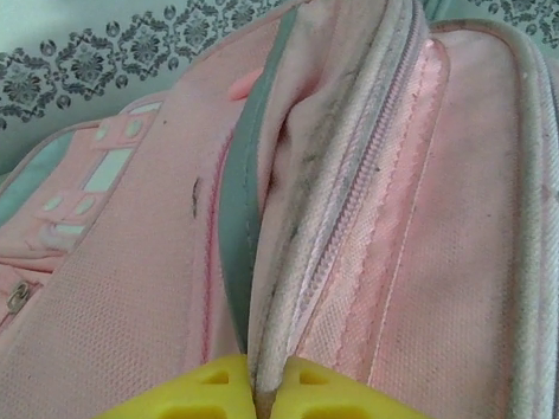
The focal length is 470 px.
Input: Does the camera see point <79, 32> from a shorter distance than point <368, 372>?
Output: No.
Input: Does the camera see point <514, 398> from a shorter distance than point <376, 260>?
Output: Yes.
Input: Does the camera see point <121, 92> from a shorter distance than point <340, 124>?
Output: No.
